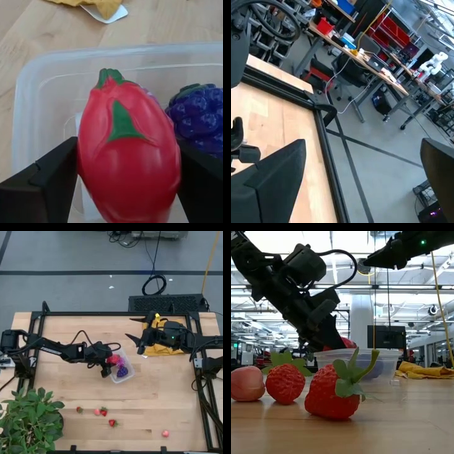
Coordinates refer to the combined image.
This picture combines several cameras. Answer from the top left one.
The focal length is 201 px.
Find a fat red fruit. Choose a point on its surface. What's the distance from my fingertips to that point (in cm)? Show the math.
Where the fingertips would meet: pixel (125, 148), depth: about 11.0 cm
Fat red fruit: pixel (128, 154), depth: about 7.5 cm
Ahead = object depth - fingertip depth = 7.5 - 11.0 = -3.5 cm
Right of the fingertips: about -0.2 cm
Down from the fingertips: about -0.4 cm
Distance = sqrt(ahead^2 + right^2 + down^2) = sqrt((-3.5)^2 + (-0.2)^2 + (-0.4)^2) = 3.5 cm
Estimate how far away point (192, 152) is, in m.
0.086
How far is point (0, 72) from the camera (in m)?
0.185
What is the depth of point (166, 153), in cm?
7.6
